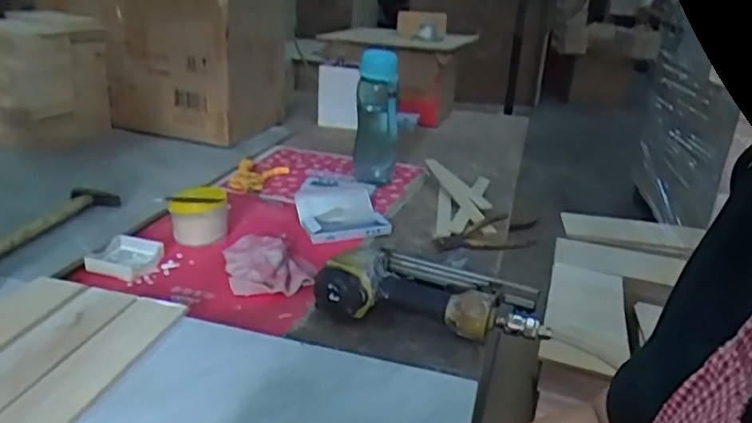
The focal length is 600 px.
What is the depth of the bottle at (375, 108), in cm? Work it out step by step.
Edges: (381, 49), (373, 184)
Real span ~ 24.9 cm
Span in the image = sqrt((381 - 373)**2 + (184 - 49)**2) = 135 px
Depth = focal length * real span / span in the image = 600 * 24.9 / 135 = 110.7 cm
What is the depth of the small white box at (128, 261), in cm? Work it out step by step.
Edges: (85, 255), (156, 268)
Real span ~ 9.6 cm
Span in the image = sqrt((156 - 85)**2 + (268 - 255)**2) = 72 px
Depth = focal length * real span / span in the image = 600 * 9.6 / 72 = 80.0 cm
